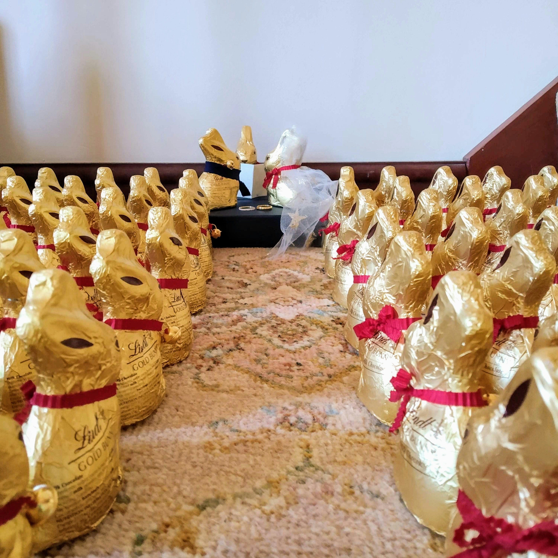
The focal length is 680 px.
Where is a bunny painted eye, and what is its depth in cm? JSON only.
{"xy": [516, 398], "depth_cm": 23.4}
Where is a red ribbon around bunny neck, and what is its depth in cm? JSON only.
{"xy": [60, 399], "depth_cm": 29.0}
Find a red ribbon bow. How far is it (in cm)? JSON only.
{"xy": [427, 396], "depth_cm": 30.2}
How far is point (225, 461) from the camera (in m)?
0.345
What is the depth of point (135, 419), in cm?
36.3
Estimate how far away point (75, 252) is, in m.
0.399
